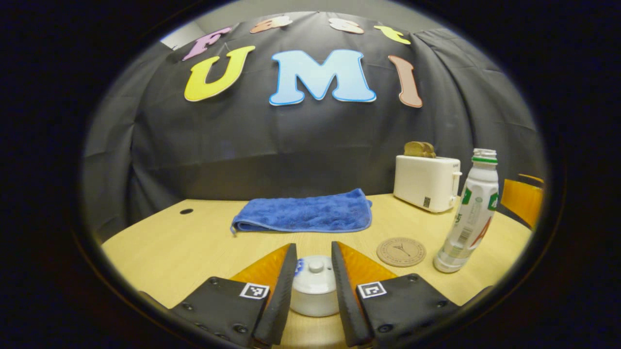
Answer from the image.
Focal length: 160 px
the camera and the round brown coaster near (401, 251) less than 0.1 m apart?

no

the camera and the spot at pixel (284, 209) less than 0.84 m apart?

yes

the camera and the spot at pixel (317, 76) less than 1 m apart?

yes

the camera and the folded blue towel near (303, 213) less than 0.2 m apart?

no

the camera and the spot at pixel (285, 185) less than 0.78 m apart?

yes

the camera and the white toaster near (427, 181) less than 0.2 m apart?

no

